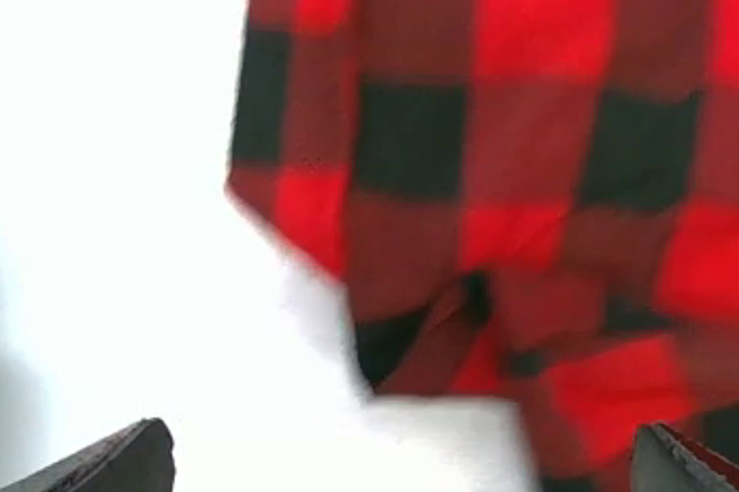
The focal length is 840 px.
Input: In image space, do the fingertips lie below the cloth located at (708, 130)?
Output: Yes.
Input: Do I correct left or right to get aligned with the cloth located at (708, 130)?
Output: Going by the photo, right.
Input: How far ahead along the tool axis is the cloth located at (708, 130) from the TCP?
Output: The cloth located at (708, 130): 13.8 cm.
